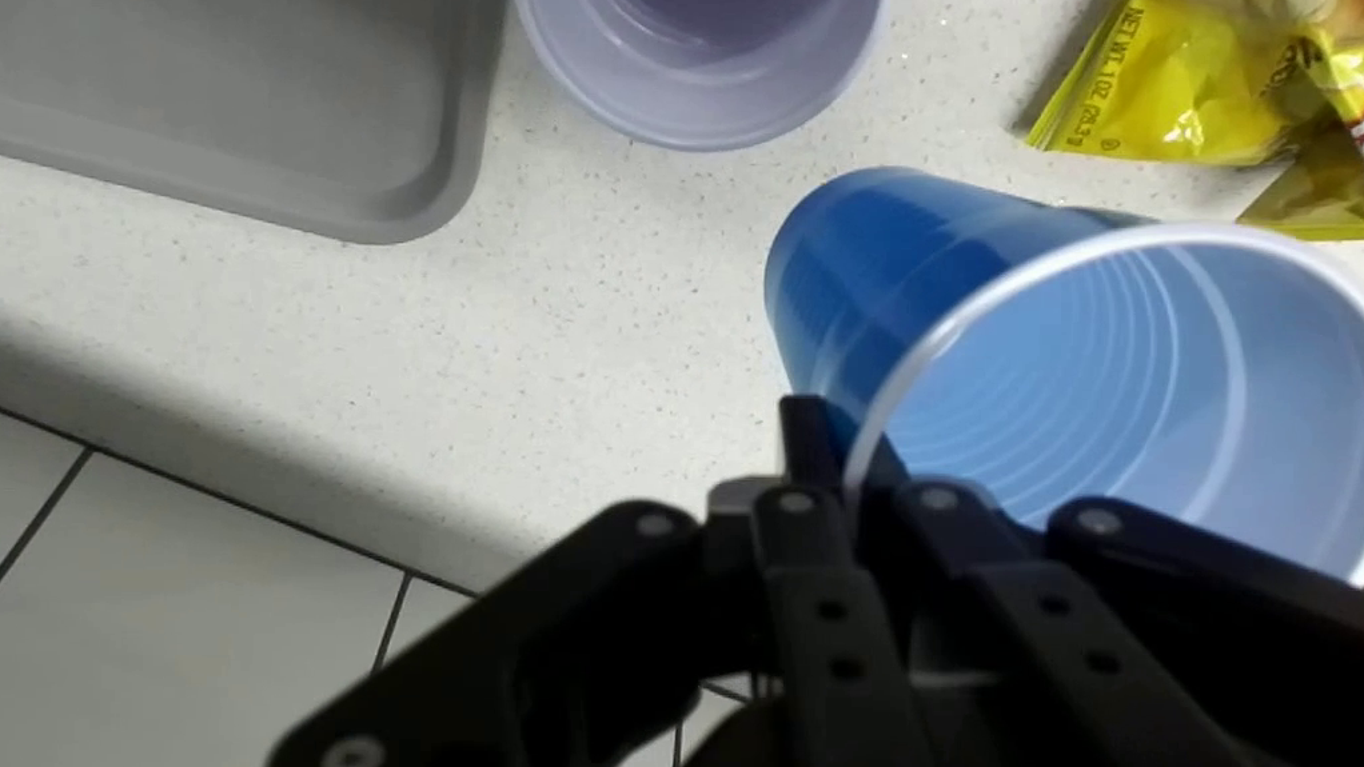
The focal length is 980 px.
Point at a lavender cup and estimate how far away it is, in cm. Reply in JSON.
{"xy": [701, 20], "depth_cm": 29.5}
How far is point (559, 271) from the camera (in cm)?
45.4
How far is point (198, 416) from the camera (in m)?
0.555
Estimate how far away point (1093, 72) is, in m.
0.354
